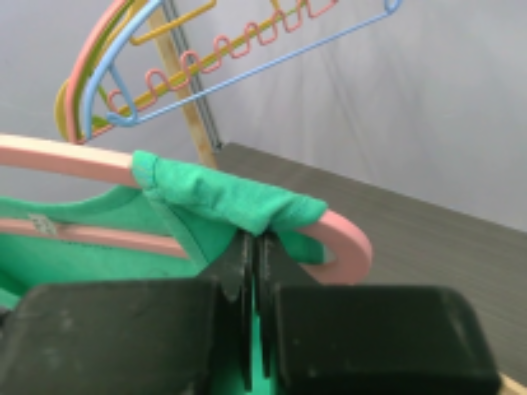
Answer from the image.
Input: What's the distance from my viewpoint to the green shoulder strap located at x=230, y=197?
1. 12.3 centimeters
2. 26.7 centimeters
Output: 1
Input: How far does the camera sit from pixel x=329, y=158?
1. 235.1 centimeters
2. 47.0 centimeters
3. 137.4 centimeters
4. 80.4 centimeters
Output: 4
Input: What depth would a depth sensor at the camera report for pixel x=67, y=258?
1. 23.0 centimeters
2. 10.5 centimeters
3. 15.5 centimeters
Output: 1
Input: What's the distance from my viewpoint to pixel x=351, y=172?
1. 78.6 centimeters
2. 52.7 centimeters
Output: 1
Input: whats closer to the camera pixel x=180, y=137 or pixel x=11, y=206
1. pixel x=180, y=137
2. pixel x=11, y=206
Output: 2
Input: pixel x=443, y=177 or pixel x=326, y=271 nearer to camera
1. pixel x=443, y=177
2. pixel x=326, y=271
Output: 2
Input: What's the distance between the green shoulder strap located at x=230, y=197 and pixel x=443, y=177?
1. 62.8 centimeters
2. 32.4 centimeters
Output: 1
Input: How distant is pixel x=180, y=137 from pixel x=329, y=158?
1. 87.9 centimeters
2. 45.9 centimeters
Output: 2
